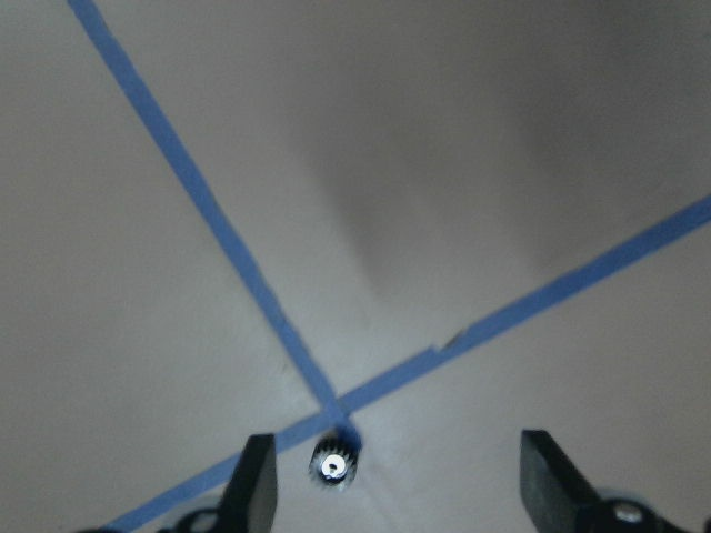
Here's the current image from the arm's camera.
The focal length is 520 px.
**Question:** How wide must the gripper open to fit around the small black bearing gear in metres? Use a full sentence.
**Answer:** In reality, the small black bearing gear is 0.022 m wide.

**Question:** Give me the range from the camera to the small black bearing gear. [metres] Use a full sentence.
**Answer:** The small black bearing gear sits 0.242 m from the camera.

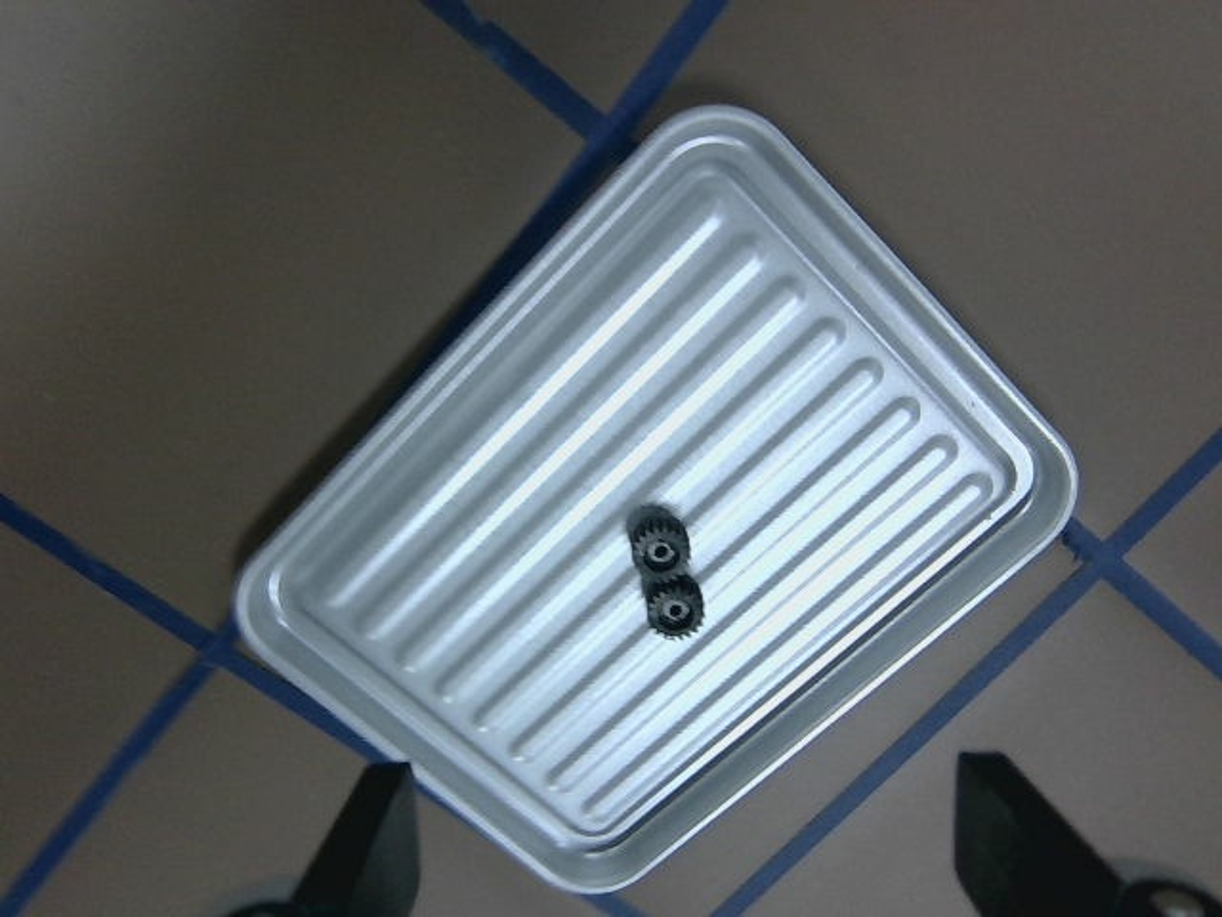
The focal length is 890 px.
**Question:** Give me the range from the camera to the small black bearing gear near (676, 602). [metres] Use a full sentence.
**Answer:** The small black bearing gear near (676, 602) sits 0.325 m from the camera.

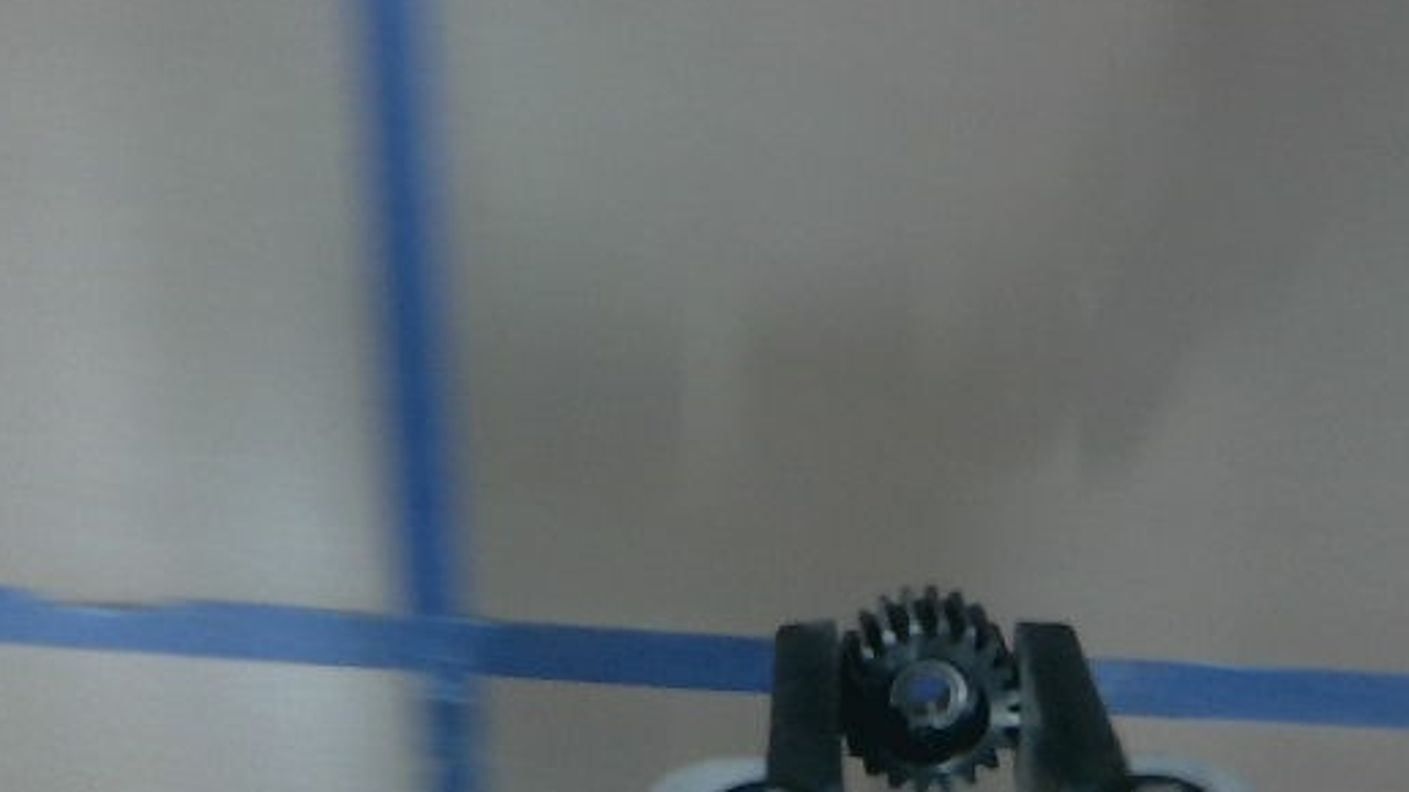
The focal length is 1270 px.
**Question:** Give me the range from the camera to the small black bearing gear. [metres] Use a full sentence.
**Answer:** The small black bearing gear sits 0.142 m from the camera.

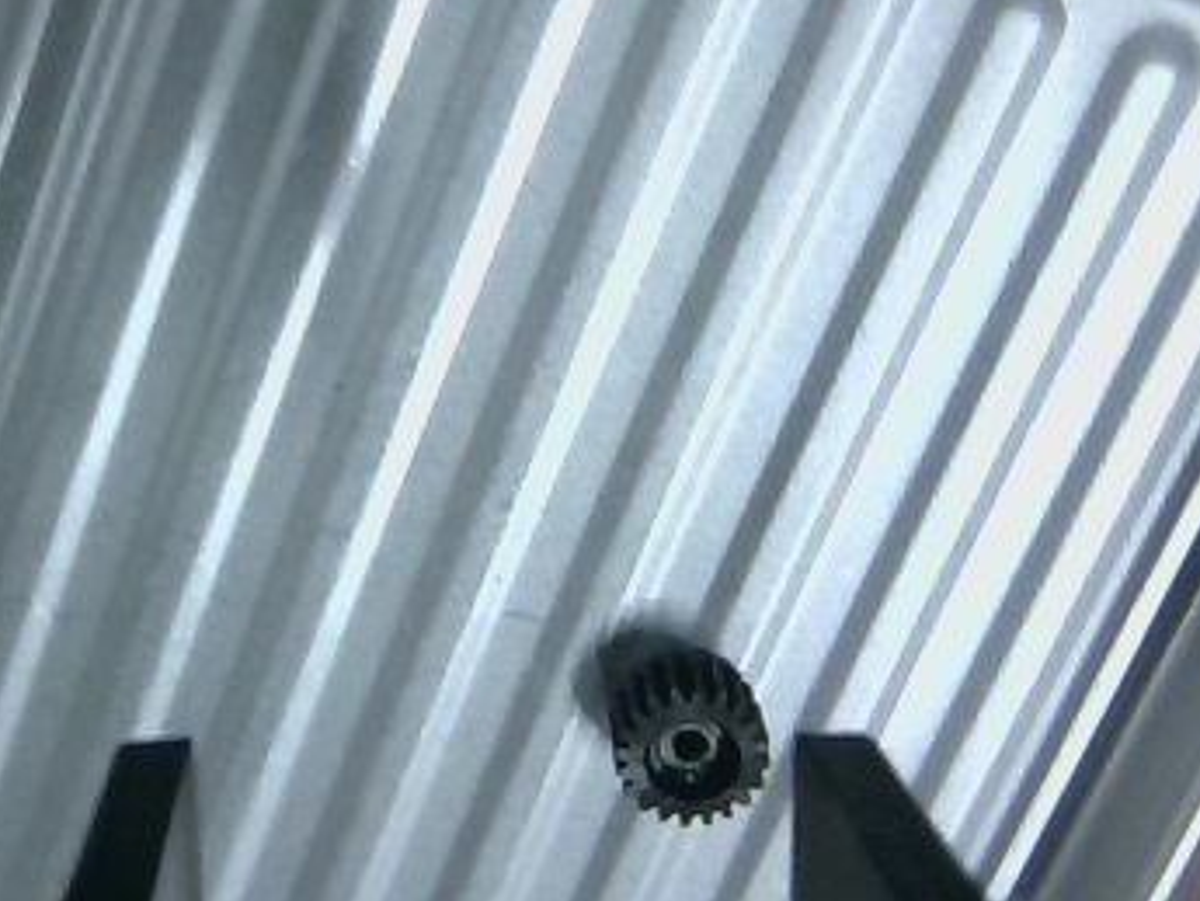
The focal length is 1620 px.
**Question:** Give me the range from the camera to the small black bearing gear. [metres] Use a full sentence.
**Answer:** The small black bearing gear sits 0.224 m from the camera.

